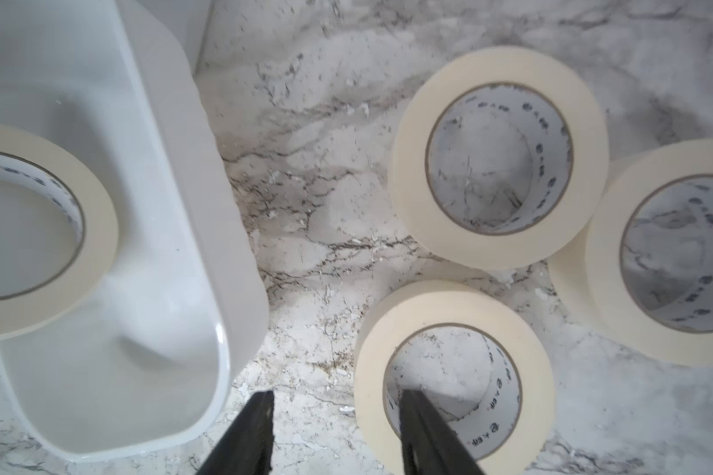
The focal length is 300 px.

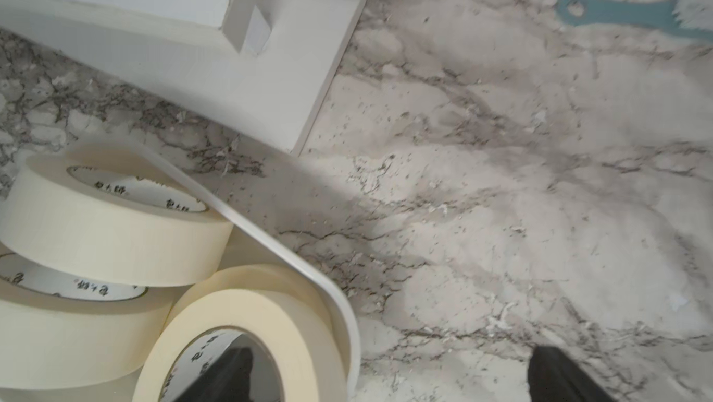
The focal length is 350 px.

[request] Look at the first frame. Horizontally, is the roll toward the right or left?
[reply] right
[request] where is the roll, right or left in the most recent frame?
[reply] left
